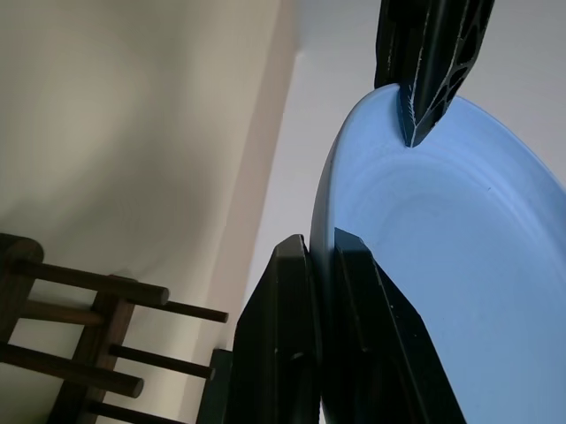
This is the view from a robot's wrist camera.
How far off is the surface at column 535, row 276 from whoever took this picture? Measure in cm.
Around 17.4 centimetres
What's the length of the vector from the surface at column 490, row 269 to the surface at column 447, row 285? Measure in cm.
Around 3.7 centimetres
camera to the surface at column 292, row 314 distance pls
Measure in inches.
Around 2.5 inches
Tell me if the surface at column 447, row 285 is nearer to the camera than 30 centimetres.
Yes
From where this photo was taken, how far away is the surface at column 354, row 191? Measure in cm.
Around 12.2 centimetres
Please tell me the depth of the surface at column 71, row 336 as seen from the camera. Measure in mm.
Around 236 millimetres
